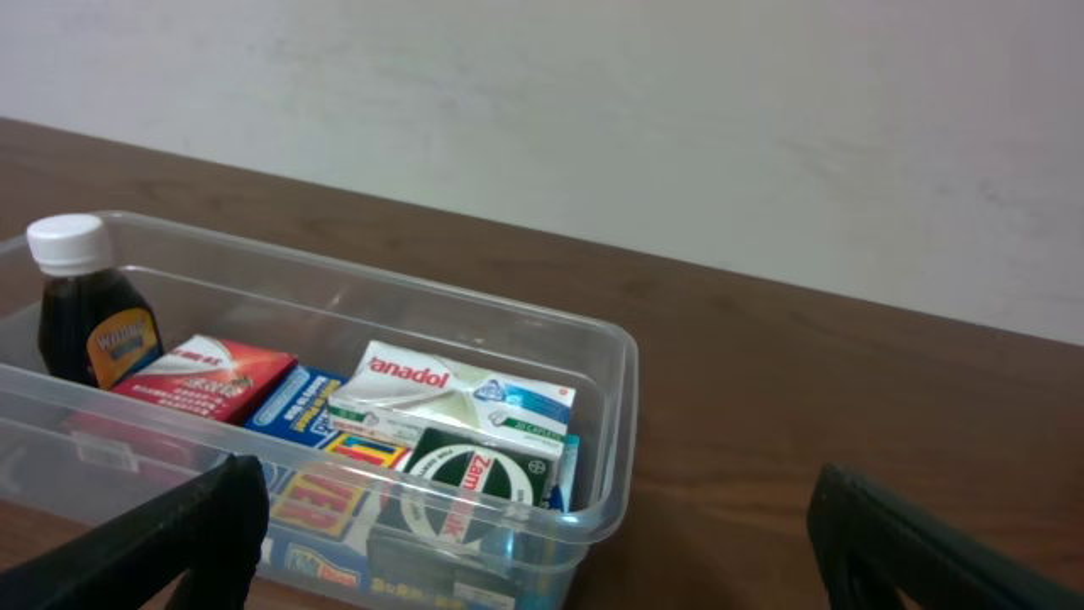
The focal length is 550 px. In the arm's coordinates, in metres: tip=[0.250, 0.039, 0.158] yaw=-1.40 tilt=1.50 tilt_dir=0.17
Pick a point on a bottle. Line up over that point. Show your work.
Bottle: at (99, 341)
Where the gripper would land: below the picture
Error right in the picture ≈ -0.214 m
Error up in the picture ≈ 0.161 m
Picture right, in the arm's axes = (cos(yaw), sin(yaw)) = (cos(-1.40), sin(-1.40)) = (0.170, -0.985)
Picture up, in the arm's axes = (-sin(yaw), cos(yaw)) = (0.985, 0.170)
Move = error right · picture right + error up · picture up = -0.214 · (0.170, -0.985) + 0.161 · (0.985, 0.170) = (0.122, 0.238) m
Goal = tip + move = (0.250, 0.039) + (0.122, 0.238) = (0.372, 0.277) m
Length of the move = √(0.122² + 0.238²) = 0.267 m
Already lined up (within 0.02 m)? 0.267 ≥ 0.02, so no
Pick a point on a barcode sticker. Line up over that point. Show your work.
Barcode sticker: at (104, 451)
Where the gripper would land: below the picture
Error right in the picture ≈ -0.174 m
Error up in the picture ≈ 0.102 m
Picture right, in the arm's axes = (cos(yaw), sin(yaw)) = (cos(-1.40), sin(-1.40)) = (0.170, -0.985)
Picture up, in the arm's axes = (-sin(yaw), cos(yaw)) = (0.985, 0.170)
Move = error right · picture right + error up · picture up = -0.174 · (0.170, -0.985) + 0.102 · (0.985, 0.170) = (0.071, 0.189) m
Goal = tip + move = (0.250, 0.039) + (0.071, 0.189) = (0.321, 0.228) m
Length of the move = √(0.071² + 0.189²) = 0.202 m
Already lined up (within 0.02 m)? 0.202 ≥ 0.02, so no
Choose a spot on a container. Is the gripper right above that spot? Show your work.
Container: at (273, 297)
Where the gripper would land: below the picture
Error right in the picture ≈ -0.151 m
Error up in the picture ≈ 0.218 m
Picture right, in the arm's axes = (cos(yaw), sin(yaw)) = (cos(-1.40), sin(-1.40)) = (0.170, -0.985)
Picture up, in the arm's axes = (-sin(yaw), cos(yaw)) = (0.985, 0.170)
Move = error right · picture right + error up · picture up = -0.151 · (0.170, -0.985) + 0.218 · (0.985, 0.170) = (0.189, 0.186) m
Goal = tip + move = (0.250, 0.039) + (0.189, 0.186) = (0.439, 0.225) m
Length of the move = √(0.189² + 0.186²) = 0.265 m
Lined up (within 0.02 m)? 0.265 ≥ 0.02, so no
